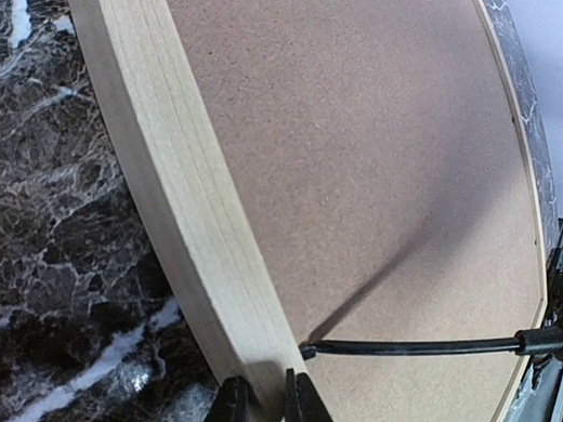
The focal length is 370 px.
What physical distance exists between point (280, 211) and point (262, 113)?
0.030 metres

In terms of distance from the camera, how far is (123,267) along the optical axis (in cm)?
9.6

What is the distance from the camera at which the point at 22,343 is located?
7.5 centimetres

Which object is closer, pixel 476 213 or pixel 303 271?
pixel 303 271

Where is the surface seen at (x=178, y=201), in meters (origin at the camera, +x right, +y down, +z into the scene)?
(-0.023, -0.002, 0.081)

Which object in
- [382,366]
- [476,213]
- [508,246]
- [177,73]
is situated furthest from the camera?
[508,246]

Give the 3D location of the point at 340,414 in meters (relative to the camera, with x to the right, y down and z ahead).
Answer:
(0.023, 0.076, 0.123)

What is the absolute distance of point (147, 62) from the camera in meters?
0.078

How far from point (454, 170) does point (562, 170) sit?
0.551 meters

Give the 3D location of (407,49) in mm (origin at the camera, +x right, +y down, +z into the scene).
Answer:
(66, -82, 171)

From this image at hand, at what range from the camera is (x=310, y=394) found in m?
0.080

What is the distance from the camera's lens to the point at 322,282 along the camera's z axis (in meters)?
0.120

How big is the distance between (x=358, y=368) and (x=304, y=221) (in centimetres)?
6.2

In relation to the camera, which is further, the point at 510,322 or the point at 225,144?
the point at 510,322

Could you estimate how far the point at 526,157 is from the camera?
29.9 centimetres

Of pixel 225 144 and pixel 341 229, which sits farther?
pixel 341 229

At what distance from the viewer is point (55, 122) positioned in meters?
0.085

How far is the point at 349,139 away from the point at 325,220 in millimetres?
33

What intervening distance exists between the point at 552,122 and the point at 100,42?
699mm

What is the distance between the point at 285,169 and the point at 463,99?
0.165m

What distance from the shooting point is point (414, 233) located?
0.159m

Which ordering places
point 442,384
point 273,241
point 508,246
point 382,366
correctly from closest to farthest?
point 273,241 → point 382,366 → point 442,384 → point 508,246

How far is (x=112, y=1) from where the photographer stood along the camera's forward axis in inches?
2.86
